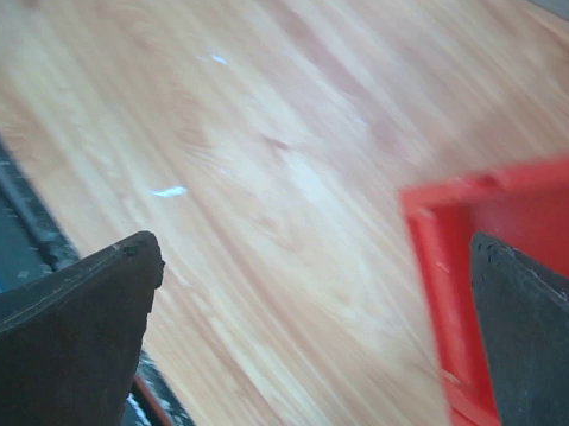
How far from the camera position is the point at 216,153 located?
1.200ft

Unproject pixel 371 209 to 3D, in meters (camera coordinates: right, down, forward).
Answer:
(0.054, -0.002, 0.315)

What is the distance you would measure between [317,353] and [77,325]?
26.0cm

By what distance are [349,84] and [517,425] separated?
239 mm

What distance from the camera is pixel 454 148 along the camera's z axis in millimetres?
285

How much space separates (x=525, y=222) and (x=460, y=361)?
0.272ft

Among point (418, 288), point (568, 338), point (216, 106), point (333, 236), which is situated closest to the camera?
point (568, 338)

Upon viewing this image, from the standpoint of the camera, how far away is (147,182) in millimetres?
400

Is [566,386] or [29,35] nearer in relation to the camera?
[566,386]

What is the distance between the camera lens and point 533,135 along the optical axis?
0.26 metres

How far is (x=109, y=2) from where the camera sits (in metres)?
0.40

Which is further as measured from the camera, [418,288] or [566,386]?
[418,288]

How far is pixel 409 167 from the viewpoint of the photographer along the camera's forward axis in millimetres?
300

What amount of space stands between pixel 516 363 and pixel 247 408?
0.31 m

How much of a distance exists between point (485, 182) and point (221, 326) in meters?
0.24

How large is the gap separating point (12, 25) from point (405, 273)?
1.289 ft

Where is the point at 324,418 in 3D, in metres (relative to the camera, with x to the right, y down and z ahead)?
(0.028, 0.139, 0.353)

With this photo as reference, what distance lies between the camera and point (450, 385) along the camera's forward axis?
0.873 feet

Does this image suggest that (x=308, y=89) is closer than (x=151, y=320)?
Yes

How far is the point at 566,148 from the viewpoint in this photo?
25.6 cm

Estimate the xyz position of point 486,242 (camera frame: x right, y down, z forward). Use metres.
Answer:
(0.052, 0.008, 0.128)

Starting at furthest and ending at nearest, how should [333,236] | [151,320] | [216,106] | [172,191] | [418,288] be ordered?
[151,320]
[172,191]
[216,106]
[333,236]
[418,288]

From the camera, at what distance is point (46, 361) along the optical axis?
0.316 ft
